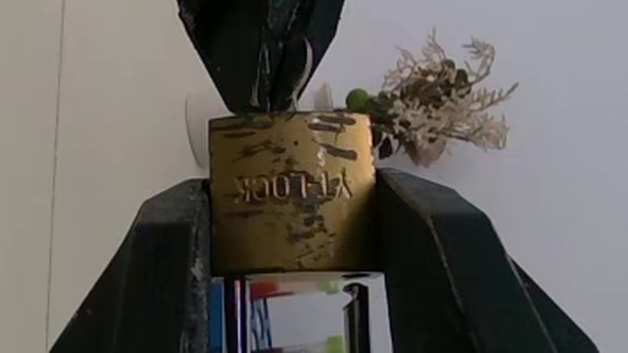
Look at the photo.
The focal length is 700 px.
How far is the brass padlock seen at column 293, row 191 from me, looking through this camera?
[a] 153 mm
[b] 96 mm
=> b
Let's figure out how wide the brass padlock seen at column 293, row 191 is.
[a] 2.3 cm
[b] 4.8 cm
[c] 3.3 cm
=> a
